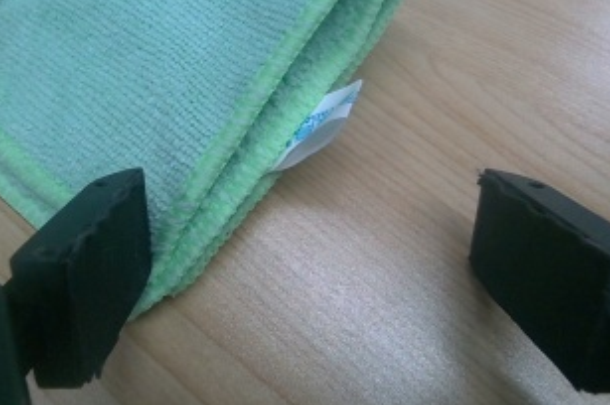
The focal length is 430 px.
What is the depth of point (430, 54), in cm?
13.5
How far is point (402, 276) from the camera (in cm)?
10.0
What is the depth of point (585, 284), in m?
0.062
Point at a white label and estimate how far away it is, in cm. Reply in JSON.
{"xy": [320, 120], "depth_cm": 8.9}
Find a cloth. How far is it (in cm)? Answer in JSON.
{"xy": [152, 52], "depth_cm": 10.1}
